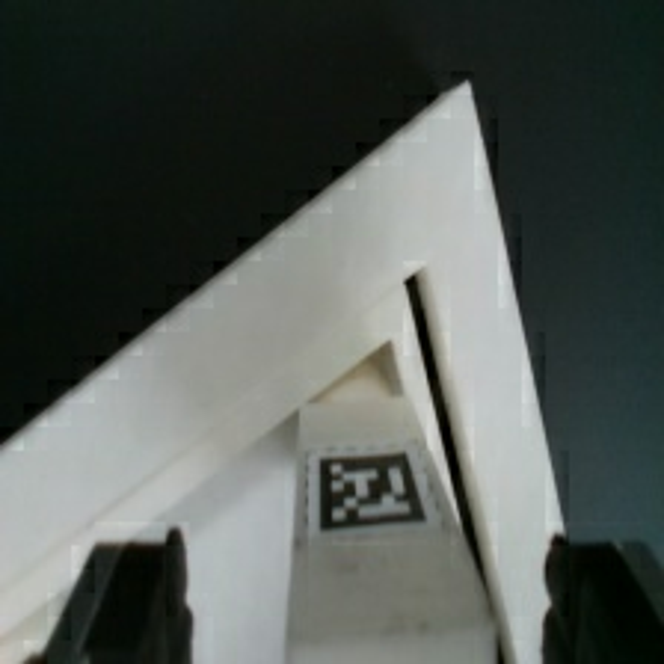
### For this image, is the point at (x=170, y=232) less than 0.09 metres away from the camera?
no

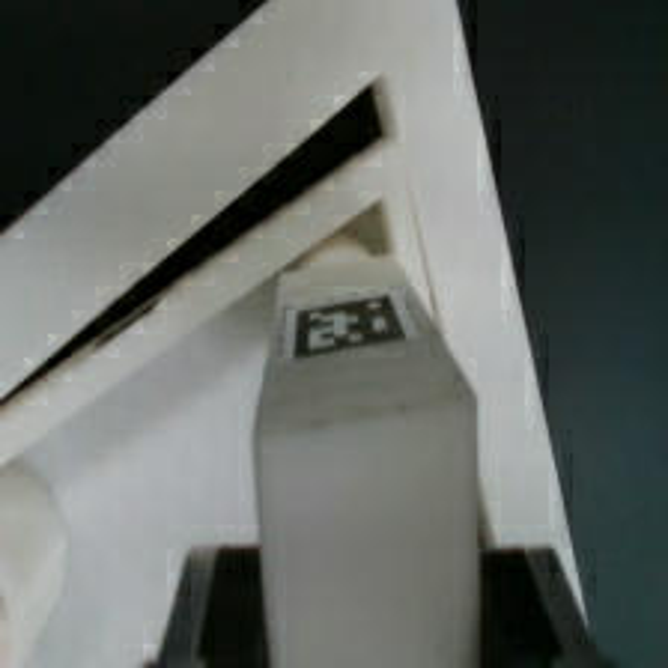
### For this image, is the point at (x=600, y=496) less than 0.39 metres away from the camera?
yes

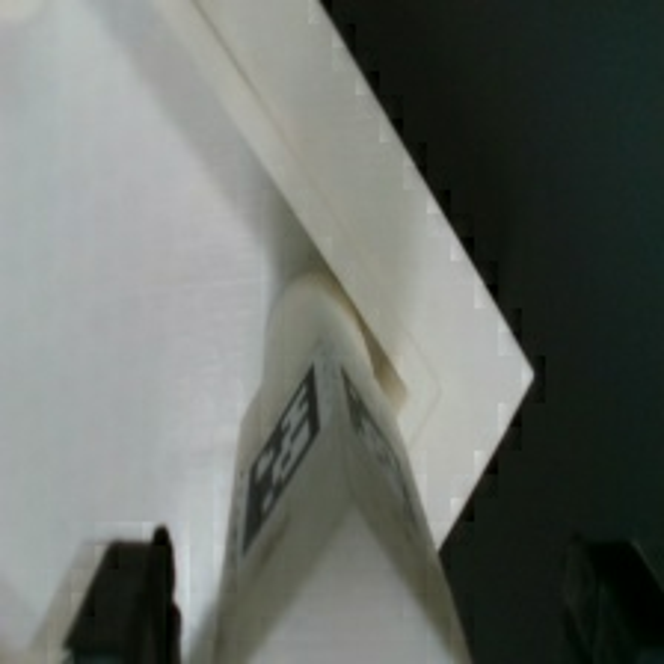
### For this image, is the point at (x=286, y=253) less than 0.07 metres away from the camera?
no

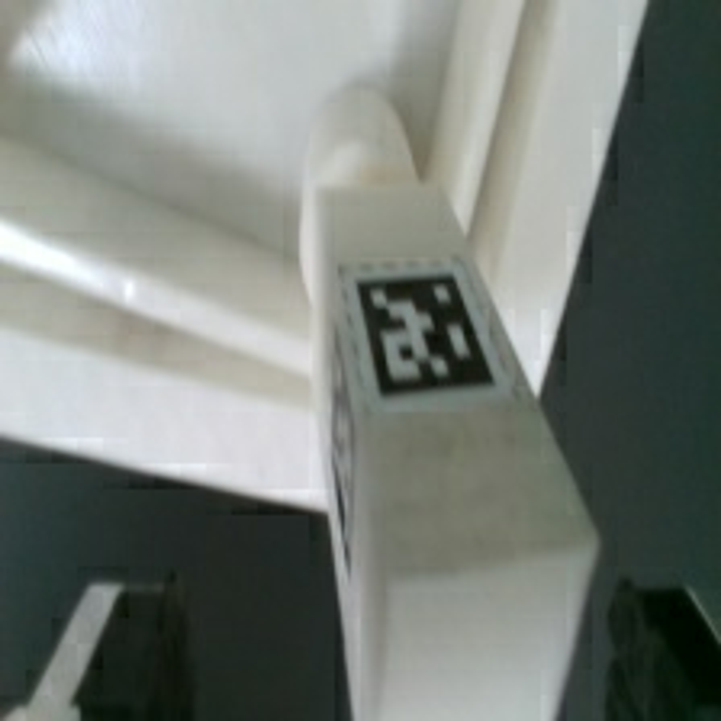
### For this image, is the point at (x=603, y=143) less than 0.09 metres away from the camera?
no

